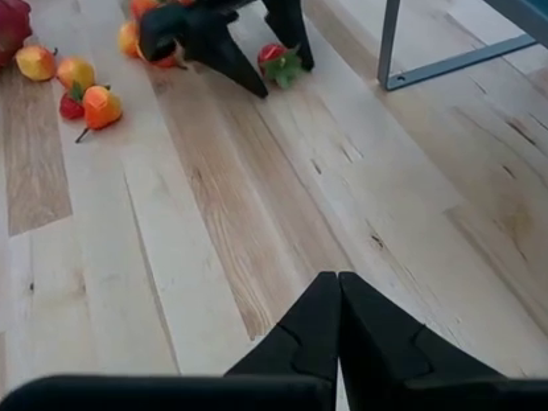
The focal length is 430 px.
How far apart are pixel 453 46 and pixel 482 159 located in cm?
14.5

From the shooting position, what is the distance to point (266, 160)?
1.113 feet

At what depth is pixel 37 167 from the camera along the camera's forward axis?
0.359 m

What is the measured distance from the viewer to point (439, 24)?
42.7 cm

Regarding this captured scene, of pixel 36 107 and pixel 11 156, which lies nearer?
pixel 11 156

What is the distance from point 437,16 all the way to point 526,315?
1.066 ft

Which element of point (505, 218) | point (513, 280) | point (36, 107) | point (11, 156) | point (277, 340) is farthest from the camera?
point (36, 107)

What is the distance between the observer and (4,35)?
0.406 metres

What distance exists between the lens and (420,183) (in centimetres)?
31.1

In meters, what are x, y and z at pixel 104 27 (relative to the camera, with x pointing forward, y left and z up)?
(0.481, 0.184, 0.195)

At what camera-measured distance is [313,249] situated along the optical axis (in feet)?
0.941

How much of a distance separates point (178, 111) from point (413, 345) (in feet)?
1.157

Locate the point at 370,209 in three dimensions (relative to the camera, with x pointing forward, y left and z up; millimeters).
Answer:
(301, -69, -3)

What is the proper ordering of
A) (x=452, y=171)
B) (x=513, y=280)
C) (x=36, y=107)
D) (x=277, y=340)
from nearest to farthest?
(x=277, y=340)
(x=513, y=280)
(x=452, y=171)
(x=36, y=107)

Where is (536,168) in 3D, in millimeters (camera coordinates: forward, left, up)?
(308, -197, 28)

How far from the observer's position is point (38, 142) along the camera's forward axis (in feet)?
1.239

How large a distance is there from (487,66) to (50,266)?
1.299ft

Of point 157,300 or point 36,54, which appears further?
point 36,54

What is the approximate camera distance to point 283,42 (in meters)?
0.404

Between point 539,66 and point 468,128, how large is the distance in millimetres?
112

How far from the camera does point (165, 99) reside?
39.6 centimetres

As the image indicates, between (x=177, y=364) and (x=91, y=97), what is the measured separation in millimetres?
235

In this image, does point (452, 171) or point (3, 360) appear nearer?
point (3, 360)
